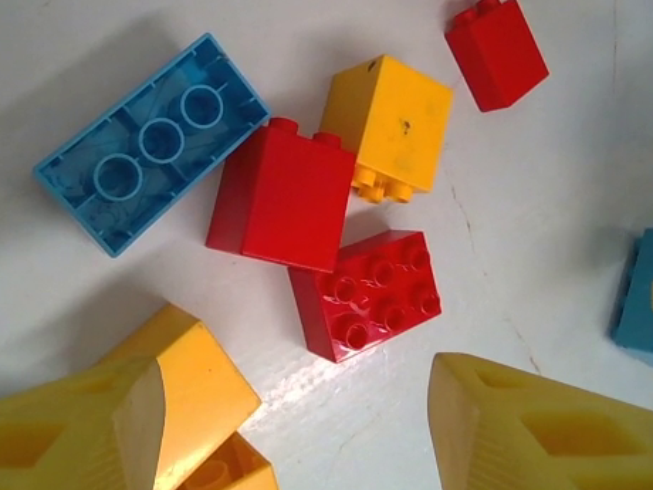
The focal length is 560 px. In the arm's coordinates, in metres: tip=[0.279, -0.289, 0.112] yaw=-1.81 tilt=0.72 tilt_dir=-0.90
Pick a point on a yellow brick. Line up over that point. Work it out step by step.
Yellow brick: at (193, 382)
Where the gripper would land: (180, 326)
Offset right in the image ≈ 0.003 m
Offset up in the image ≈ -0.015 m
Image right, in the arm's axes = (cos(yaw), sin(yaw)) = (cos(-1.81), sin(-1.81)) = (-0.237, -0.972)
Image up, in the arm's axes = (-sin(yaw), cos(yaw)) = (0.972, -0.237)
Move = offset right × image right + offset up × image up = 0.003 × (-0.237, -0.972) + (-0.015) × (0.972, -0.237) = (-0.015, 0.001) m
New position = tip + move = (0.279, -0.289) + (-0.015, 0.001) = (0.264, -0.288) m
Length of the move = √((-0.015)² + 0.001²) = 0.015 m
Lined up already (within 0.02 m)? 0.015 < 0.02, so yes
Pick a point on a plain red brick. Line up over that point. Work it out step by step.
Plain red brick: at (278, 198)
Where the gripper would land: (180, 326)
Offset right in the image ≈ 0.029 m
Offset up in the image ≈ 0.035 m
Image right, in the arm's axes = (cos(yaw), sin(yaw)) = (cos(-1.81), sin(-1.81)) = (-0.237, -0.972)
Image up, in the arm's axes = (-sin(yaw), cos(yaw)) = (0.972, -0.237)
Move = offset right × image right + offset up × image up = 0.029 × (-0.237, -0.972) + 0.035 × (0.972, -0.237) = (0.027, -0.036) m
New position = tip + move = (0.279, -0.289) + (0.027, -0.036) = (0.306, -0.325) m
Length of the move = √(0.027² + (-0.036)²) = 0.045 m
Lined up already (within 0.02 m)? 0.045 ≥ 0.02, so no
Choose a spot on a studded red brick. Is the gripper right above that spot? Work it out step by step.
Studded red brick: at (368, 293)
Where the gripper would land: (180, 326)
Offset right in the image ≈ 0.068 m
Offset up in the image ≈ 0.003 m
Image right, in the arm's axes = (cos(yaw), sin(yaw)) = (cos(-1.81), sin(-1.81)) = (-0.237, -0.972)
Image up, in the arm's axes = (-sin(yaw), cos(yaw)) = (0.972, -0.237)
Move = offset right × image right + offset up × image up = 0.068 × (-0.237, -0.972) + 0.003 × (0.972, -0.237) = (-0.013, -0.067) m
New position = tip + move = (0.279, -0.289) + (-0.013, -0.067) = (0.266, -0.356) m
Length of the move = √((-0.013)² + (-0.067)²) = 0.068 m
Lined up (within 0.02 m)? 0.068 ≥ 0.02, so no
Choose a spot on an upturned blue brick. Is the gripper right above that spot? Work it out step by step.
Upturned blue brick: at (151, 141)
Where the gripper would land: (180, 326)
Offset right in the image ≈ -0.006 m
Offset up in the image ≈ 0.051 m
Image right, in the arm's axes = (cos(yaw), sin(yaw)) = (cos(-1.81), sin(-1.81)) = (-0.237, -0.972)
Image up, in the arm's axes = (-sin(yaw), cos(yaw)) = (0.972, -0.237)
Move = offset right × image right + offset up × image up = -0.006 × (-0.237, -0.972) + 0.051 × (0.972, -0.237) = (0.051, -0.006) m
New position = tip + move = (0.279, -0.289) + (0.051, -0.006) = (0.330, -0.295) m
Length of the move = √(0.051² + (-0.006)²) = 0.051 m
Lined up (within 0.02 m)? 0.051 ≥ 0.02, so no
